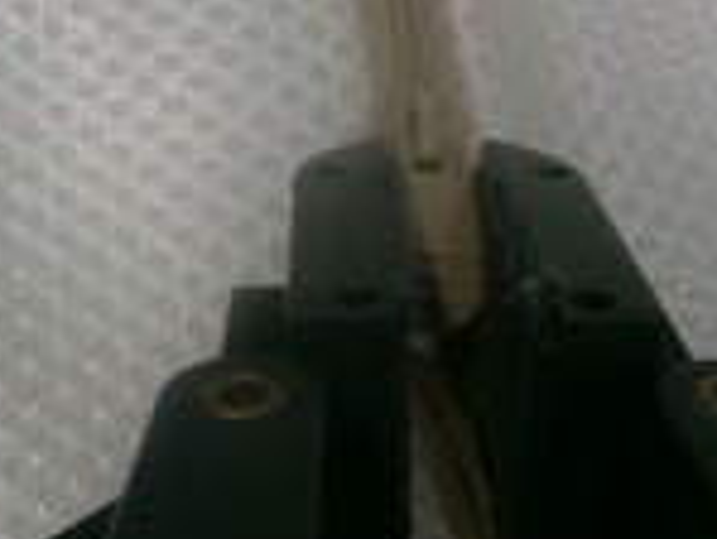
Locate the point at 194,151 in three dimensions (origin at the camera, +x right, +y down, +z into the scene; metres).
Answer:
(-0.018, -0.013, 0.115)

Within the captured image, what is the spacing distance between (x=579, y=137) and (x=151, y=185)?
0.158ft

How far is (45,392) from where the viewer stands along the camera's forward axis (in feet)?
0.34

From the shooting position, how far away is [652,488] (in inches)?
2.86

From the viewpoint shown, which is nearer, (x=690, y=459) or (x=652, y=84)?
(x=690, y=459)

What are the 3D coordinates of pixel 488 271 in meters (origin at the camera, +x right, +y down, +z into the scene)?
(0.011, 0.000, 0.091)

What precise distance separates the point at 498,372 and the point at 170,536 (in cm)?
3.5

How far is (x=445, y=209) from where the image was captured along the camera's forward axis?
9.9 centimetres

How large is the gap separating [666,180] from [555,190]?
36 millimetres

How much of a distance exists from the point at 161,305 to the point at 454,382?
3.1 cm

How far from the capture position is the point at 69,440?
0.320 feet

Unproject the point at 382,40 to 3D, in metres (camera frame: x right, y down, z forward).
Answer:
(0.002, -0.024, 0.108)

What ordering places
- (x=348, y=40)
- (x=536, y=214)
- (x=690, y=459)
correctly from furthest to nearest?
(x=348, y=40)
(x=536, y=214)
(x=690, y=459)

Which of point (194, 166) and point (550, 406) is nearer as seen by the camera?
point (550, 406)

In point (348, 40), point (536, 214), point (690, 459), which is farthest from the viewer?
point (348, 40)

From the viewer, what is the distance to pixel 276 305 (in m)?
0.09

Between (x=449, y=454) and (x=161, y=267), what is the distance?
0.115 ft

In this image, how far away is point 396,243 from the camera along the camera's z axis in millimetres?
85

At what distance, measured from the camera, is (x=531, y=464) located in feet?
0.25

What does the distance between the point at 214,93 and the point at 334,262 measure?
44 millimetres

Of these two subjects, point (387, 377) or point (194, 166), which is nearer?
point (387, 377)

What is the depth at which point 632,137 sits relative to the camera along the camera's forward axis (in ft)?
0.42

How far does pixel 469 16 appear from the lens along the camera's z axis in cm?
11.2
